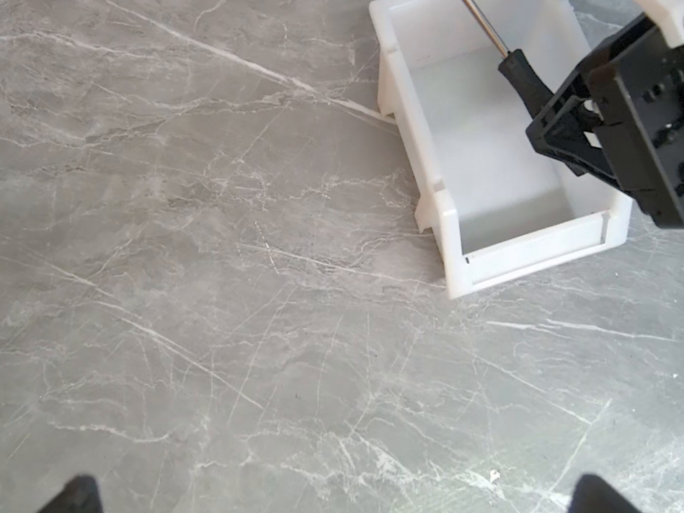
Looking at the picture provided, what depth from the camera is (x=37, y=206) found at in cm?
37.5

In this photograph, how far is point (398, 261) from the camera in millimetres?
349

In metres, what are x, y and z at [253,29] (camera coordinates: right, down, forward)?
(-0.074, -0.177, 0.394)

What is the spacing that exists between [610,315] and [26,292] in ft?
1.37

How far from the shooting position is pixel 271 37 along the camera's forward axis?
0.39 meters

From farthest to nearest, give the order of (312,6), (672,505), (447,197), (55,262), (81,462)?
(312,6)
(55,262)
(81,462)
(672,505)
(447,197)

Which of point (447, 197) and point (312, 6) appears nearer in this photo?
point (447, 197)

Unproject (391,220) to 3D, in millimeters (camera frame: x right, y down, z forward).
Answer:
(36, -26, 355)

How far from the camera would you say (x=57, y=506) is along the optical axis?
84mm

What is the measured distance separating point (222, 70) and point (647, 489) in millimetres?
409

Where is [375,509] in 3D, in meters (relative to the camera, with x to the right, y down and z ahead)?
(0.021, 0.150, 0.319)

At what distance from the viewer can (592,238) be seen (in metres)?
0.31

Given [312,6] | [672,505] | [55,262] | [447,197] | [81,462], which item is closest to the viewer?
[447,197]

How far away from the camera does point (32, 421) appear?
0.34m

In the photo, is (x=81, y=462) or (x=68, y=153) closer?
(x=81, y=462)

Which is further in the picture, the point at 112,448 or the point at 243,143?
the point at 243,143

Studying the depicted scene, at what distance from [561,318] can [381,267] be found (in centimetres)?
12.7

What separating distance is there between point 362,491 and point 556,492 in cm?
12.3

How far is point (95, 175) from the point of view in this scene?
0.38 meters

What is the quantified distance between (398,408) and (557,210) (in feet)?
0.56

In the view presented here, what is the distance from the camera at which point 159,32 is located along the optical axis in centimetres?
39.9

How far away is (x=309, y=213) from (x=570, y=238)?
0.18 metres

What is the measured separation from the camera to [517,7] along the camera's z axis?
0.33m
